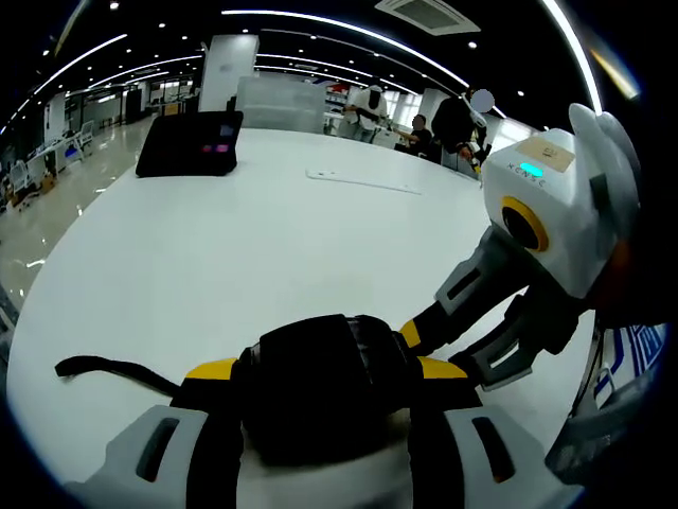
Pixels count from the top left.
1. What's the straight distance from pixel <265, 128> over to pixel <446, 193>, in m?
Around 0.861 metres.
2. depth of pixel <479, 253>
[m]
Around 0.126 metres.
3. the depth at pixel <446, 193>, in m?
Around 0.650 metres.
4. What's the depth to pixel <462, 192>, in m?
Around 0.761 metres.
